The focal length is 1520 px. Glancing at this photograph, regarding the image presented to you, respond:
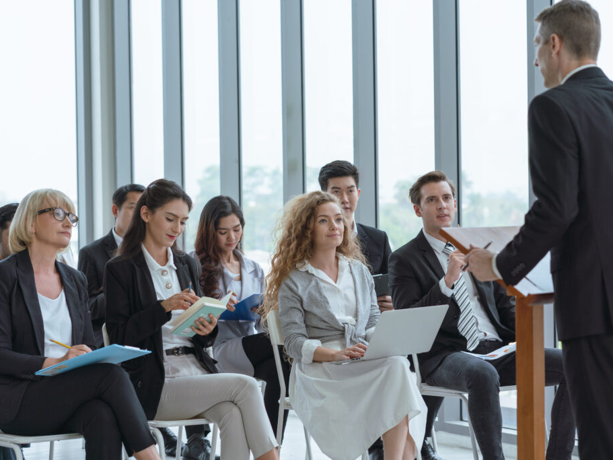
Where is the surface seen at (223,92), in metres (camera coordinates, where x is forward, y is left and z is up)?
(12.43, 0.68, 1.13)

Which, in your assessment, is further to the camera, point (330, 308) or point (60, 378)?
point (330, 308)

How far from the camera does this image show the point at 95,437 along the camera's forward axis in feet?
18.2

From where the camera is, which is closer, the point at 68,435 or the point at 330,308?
the point at 68,435

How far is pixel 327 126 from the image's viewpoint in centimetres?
1094

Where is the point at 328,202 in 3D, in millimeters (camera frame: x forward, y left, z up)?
(7316, -104, 133)

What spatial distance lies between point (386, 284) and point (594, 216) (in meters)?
3.67

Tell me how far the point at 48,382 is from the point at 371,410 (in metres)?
1.44

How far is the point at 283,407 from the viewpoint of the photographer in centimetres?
712

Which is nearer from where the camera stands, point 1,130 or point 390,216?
point 390,216

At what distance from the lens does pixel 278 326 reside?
7.09 metres

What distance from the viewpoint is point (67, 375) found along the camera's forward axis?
5724mm

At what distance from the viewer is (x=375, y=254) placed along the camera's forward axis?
28.6ft

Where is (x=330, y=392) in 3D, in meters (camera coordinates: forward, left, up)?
(6.55, -0.10, -0.70)

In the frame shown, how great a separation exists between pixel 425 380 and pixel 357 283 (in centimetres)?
56

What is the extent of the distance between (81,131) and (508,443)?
7.82m

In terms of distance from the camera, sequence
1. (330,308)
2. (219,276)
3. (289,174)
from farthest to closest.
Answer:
(289,174) > (219,276) > (330,308)

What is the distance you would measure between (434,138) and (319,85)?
187 centimetres

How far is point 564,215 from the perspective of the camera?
4121 mm

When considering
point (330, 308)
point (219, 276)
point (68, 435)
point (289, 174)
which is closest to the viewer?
point (68, 435)

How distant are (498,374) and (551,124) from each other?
2984 millimetres

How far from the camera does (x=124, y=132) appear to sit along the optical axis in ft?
48.7

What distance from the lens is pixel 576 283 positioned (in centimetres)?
418
